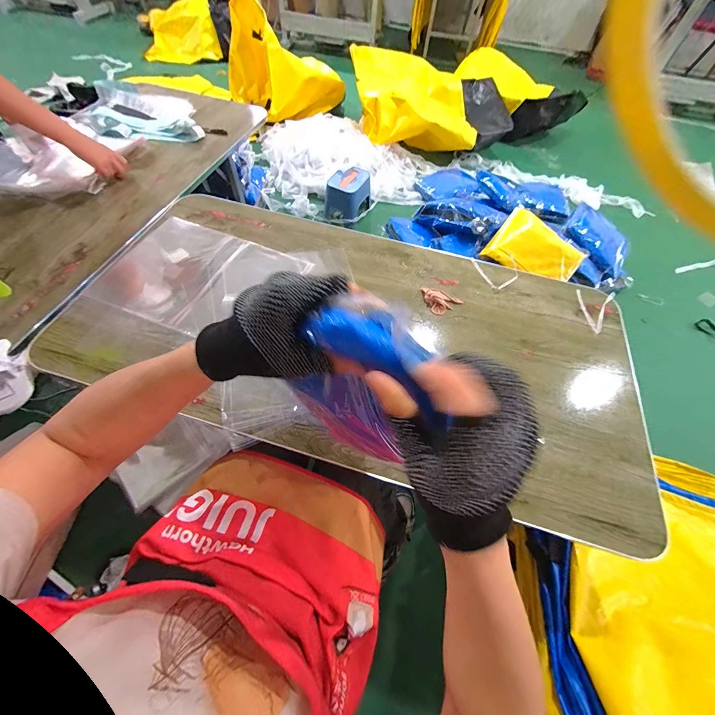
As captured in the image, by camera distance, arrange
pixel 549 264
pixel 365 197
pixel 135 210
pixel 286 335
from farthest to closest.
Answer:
pixel 365 197
pixel 549 264
pixel 135 210
pixel 286 335

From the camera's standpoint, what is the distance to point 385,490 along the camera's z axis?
2.072ft

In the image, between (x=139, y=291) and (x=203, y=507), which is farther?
(x=139, y=291)

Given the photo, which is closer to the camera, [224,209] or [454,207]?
[224,209]

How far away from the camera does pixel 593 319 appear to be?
28.27 inches

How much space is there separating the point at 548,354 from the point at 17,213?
1388mm

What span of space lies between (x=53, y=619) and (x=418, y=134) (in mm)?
2260

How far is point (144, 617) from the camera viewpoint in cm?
22.7

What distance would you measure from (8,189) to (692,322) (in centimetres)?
264.7

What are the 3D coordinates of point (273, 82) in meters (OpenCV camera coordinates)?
(-0.487, -1.599, 1.751)

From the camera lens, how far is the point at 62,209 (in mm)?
814

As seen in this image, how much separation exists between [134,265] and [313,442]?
1.993 ft

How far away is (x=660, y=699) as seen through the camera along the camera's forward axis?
462mm

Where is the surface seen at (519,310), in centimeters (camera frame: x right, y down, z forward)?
(38.8, -11.3, 72.0)

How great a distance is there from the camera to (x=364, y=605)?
0.46 meters

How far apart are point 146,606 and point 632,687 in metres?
0.73

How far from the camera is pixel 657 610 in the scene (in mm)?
597

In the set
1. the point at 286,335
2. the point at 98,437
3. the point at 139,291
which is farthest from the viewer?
the point at 139,291

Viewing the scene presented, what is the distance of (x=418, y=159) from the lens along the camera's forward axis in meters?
1.90

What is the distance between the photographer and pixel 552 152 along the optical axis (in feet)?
7.05

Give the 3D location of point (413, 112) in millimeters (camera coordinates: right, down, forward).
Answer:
(321, -1395, 1713)

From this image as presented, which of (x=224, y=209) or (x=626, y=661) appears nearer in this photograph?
(x=626, y=661)

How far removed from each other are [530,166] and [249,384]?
2.60 meters
